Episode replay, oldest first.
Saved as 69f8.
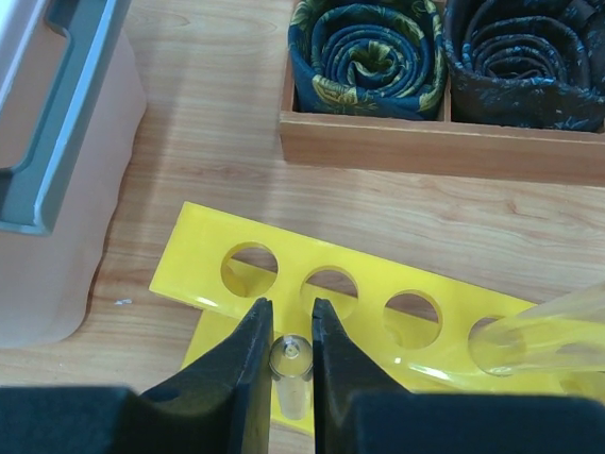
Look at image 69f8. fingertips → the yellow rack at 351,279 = 34 mm
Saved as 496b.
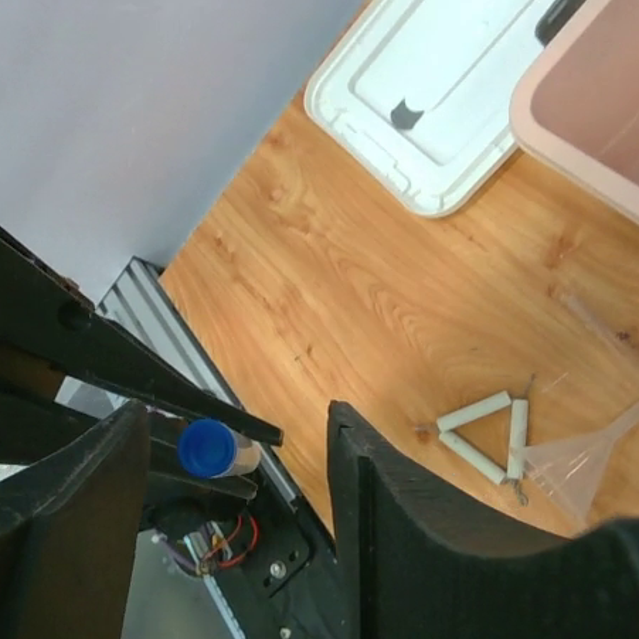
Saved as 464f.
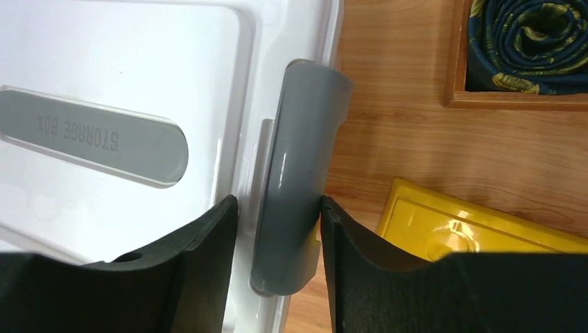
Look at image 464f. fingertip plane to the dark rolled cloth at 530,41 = 105 mm
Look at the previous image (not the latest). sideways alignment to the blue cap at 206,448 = left by 10 mm
